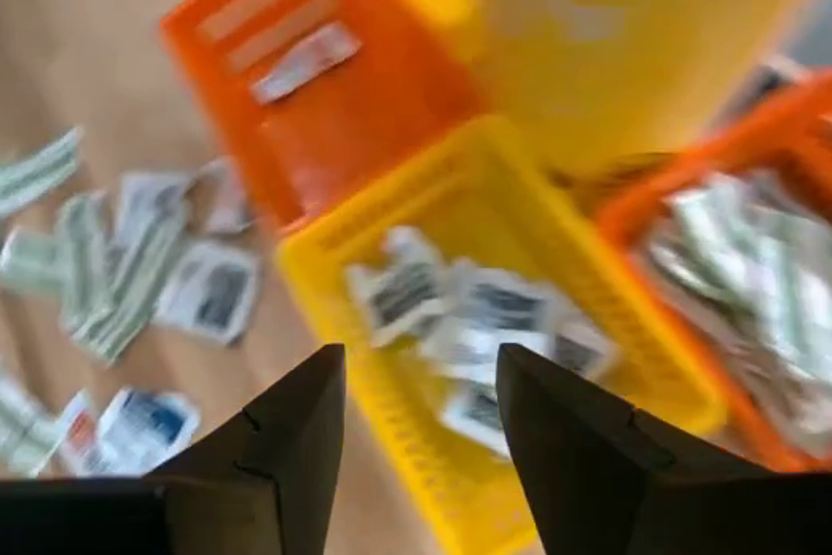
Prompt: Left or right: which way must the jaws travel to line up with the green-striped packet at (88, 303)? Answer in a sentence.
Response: To grasp the green-striped packet at (88, 303), the jaws have to slide left.

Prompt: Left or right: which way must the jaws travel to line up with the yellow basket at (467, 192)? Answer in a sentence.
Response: To grasp the yellow basket at (467, 192), the jaws have to slide right.

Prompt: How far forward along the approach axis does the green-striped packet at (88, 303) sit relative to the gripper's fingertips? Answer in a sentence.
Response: The approach-axis offset between the TCP and the green-striped packet at (88, 303) is 18.4 cm.

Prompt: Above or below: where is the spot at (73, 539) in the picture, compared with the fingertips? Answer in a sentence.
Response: The spot at (73, 539) appears below the fingertips in the picture.

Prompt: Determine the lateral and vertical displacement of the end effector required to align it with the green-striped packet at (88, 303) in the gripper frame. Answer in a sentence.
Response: The sideways and vertical offset from the gripper's axis to the green-striped packet at (88, 303) is 18.5 cm to the left and 6.8 cm down.

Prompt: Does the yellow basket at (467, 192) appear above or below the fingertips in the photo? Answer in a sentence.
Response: The yellow basket at (467, 192) appears above the fingertips in the photo.

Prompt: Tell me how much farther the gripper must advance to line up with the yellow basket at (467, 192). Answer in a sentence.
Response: The remaining forward travel before the fingers are even with the yellow basket at (467, 192) is 16.5 cm.

